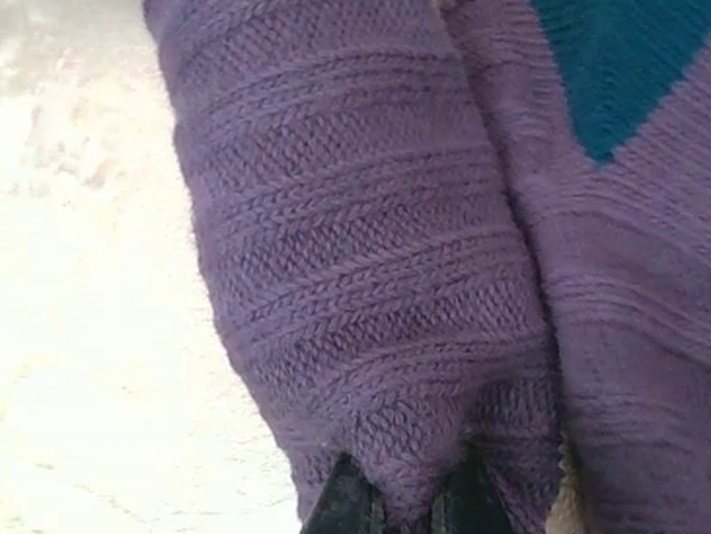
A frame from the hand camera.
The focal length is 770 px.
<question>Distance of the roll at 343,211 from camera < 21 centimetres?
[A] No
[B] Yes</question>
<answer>B</answer>
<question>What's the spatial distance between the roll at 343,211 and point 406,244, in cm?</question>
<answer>0.8 centimetres</answer>
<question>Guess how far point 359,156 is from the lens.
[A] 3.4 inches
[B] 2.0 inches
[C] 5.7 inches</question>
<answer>A</answer>
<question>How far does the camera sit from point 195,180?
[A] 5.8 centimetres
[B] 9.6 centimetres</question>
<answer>B</answer>
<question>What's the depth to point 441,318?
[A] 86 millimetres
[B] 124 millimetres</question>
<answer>A</answer>
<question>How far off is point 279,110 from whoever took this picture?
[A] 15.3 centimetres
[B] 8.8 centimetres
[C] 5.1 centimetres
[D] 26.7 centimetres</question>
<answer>B</answer>
